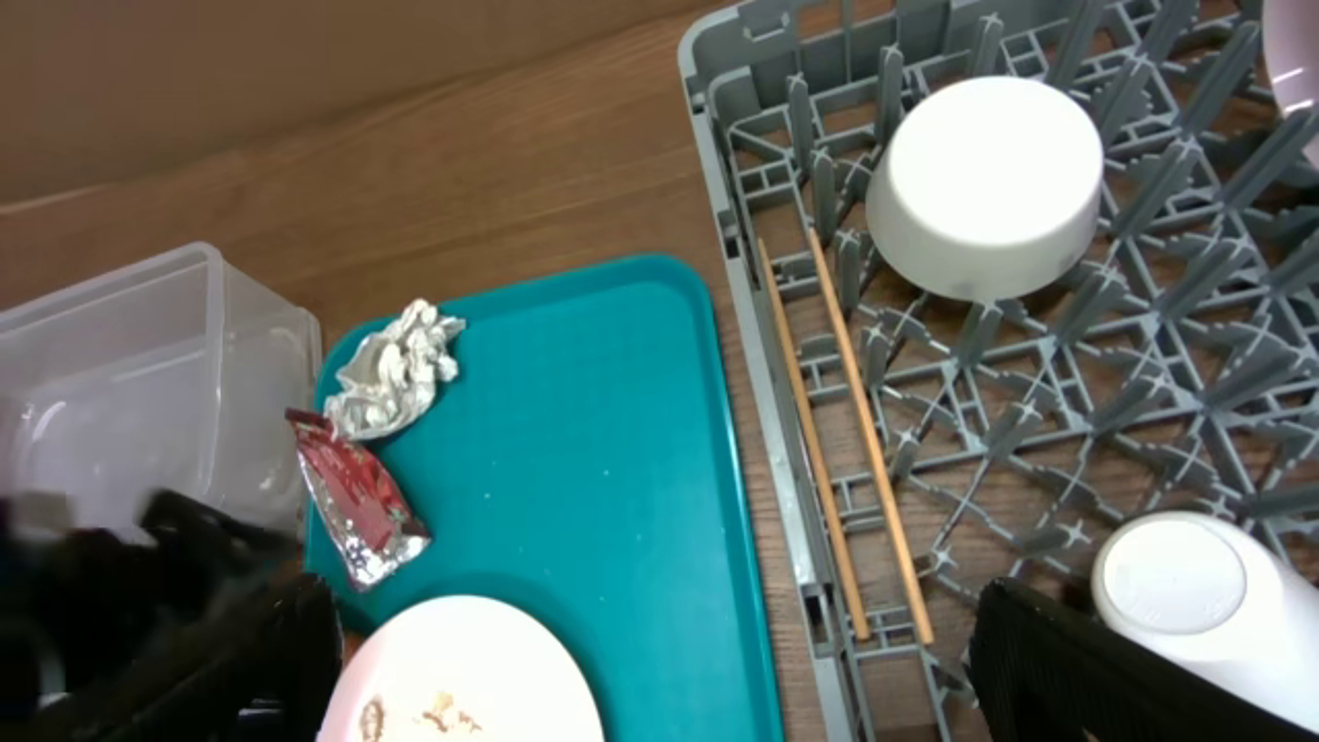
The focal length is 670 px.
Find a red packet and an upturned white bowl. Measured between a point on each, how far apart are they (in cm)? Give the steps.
Red packet: at (355, 506), depth ≈ 43.7 cm
Upturned white bowl: at (986, 184), depth ≈ 32.6 cm
Gap across the image ≈ 40.1 cm
Depth gap = 43.7 - 32.6 = 11.1 cm
Total distance = √(gap across the image² + depth gap²) = √(40.1² + 11.1²) = 41.6 cm
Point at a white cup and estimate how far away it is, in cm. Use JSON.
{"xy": [1194, 588], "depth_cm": 23.4}
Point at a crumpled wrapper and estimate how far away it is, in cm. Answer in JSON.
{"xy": [396, 369], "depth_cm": 46.2}
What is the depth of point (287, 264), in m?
0.574
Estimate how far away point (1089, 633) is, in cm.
7.4
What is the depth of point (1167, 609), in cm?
23.6
